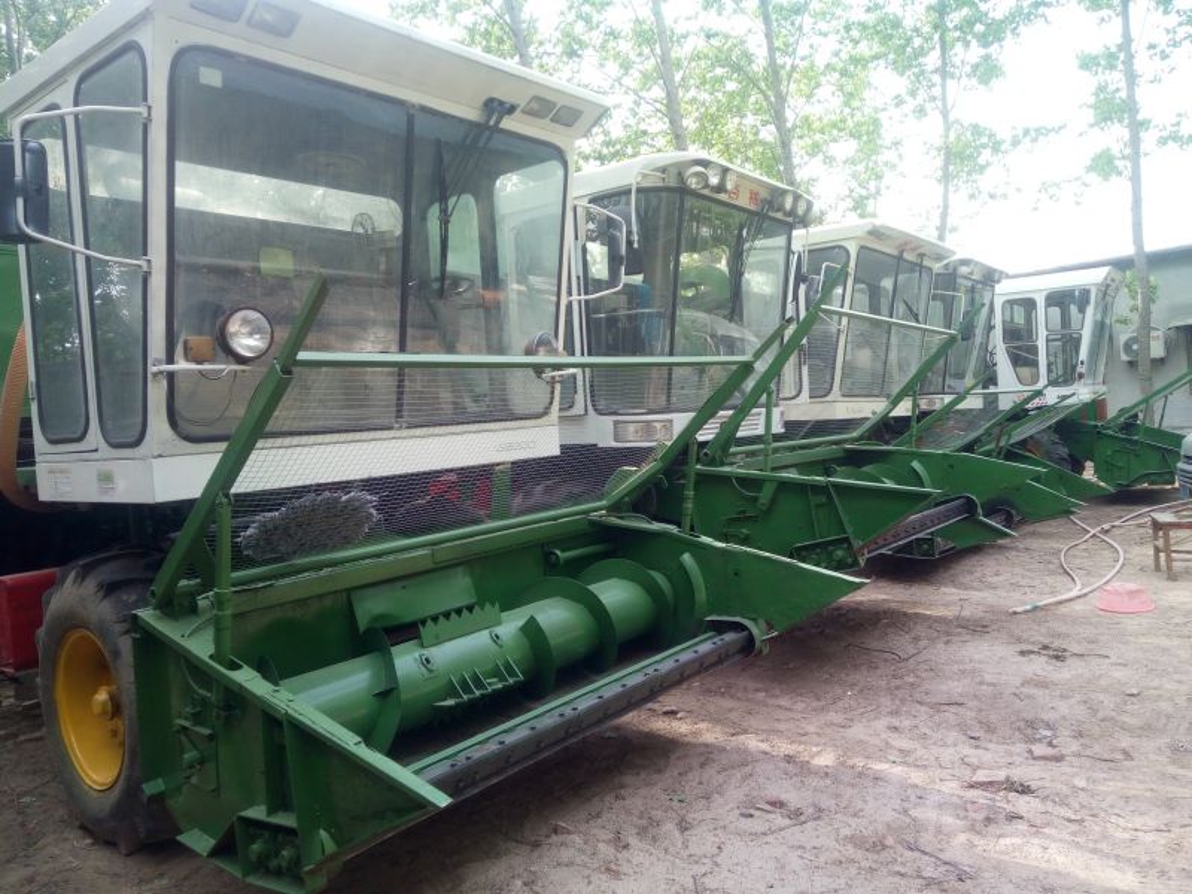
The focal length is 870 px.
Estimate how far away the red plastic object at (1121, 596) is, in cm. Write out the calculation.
Edge pixels: (1096, 601), (1154, 605)
Actual size ~ 36.5 cm
Size in pixels = sqrt((1154 - 1096)**2 + (605 - 601)**2) = 58 px
Distance = focal length * actual size / size in pixels = 870 * 36.5 / 58 = 547.5 cm
